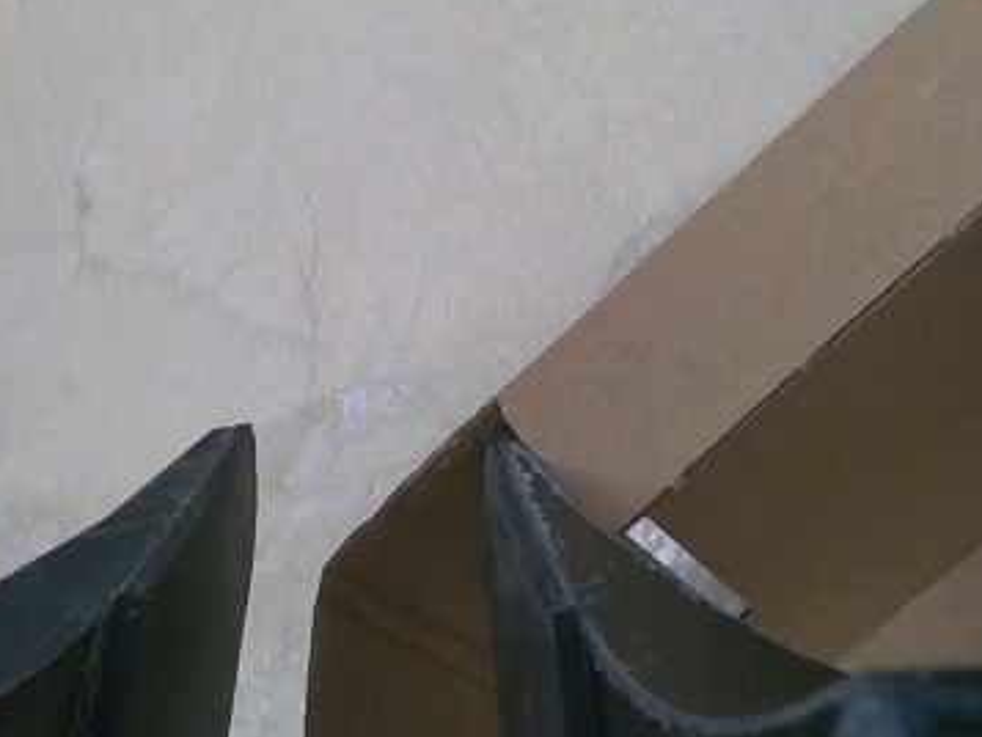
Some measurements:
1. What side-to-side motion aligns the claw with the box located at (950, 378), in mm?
93 mm right
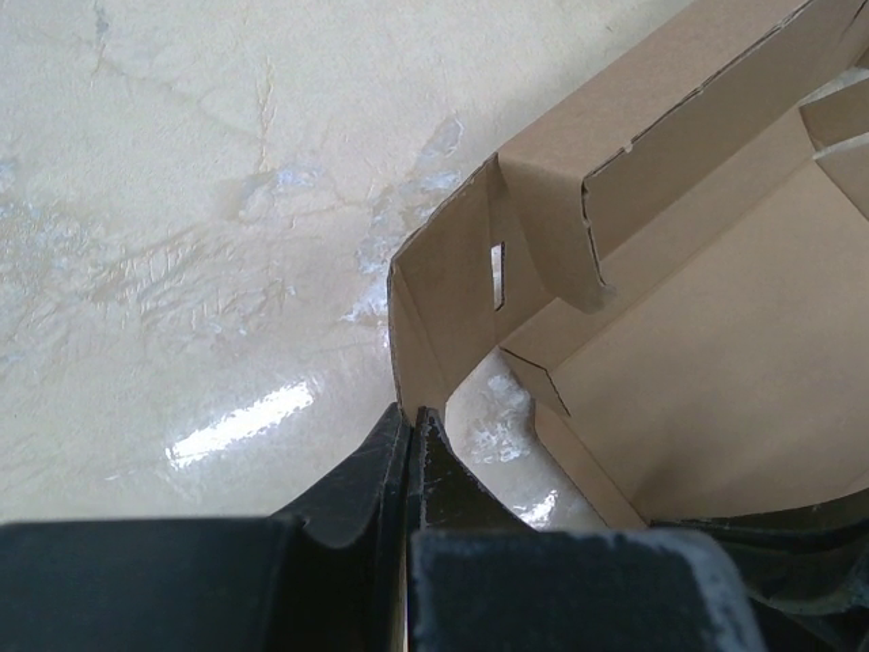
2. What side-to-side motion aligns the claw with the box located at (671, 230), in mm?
117 mm right
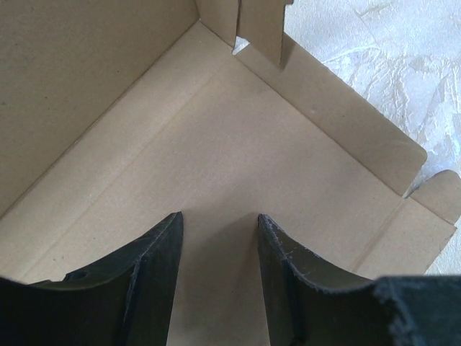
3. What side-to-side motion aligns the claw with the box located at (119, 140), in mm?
56 mm left
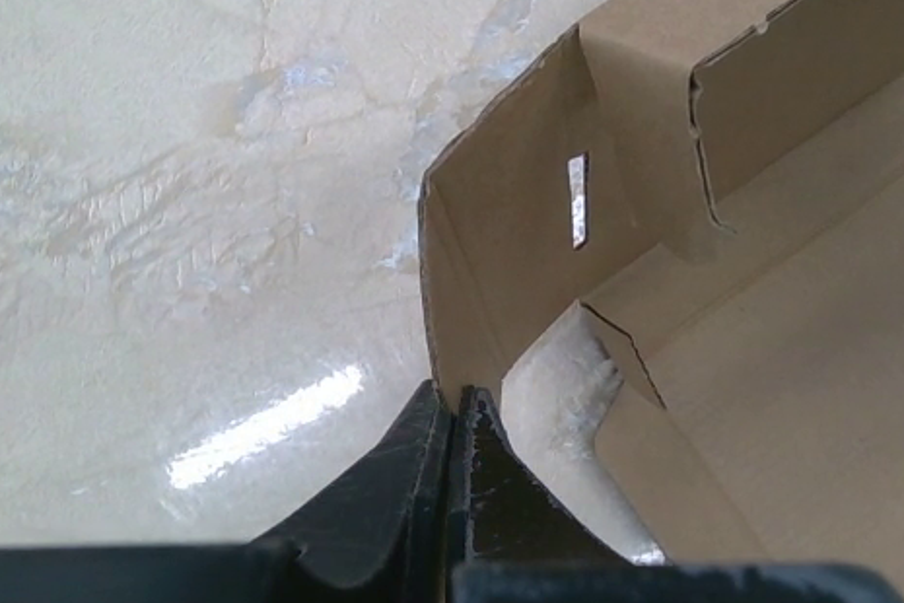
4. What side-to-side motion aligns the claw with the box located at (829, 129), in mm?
121 mm right
